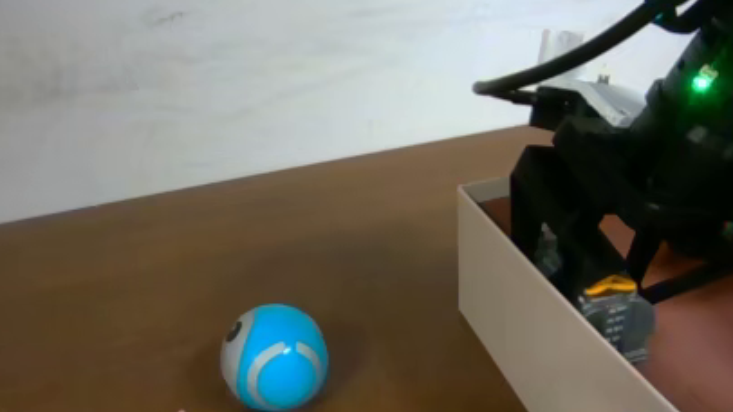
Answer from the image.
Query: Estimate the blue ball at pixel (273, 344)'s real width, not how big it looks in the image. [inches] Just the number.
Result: 2.2
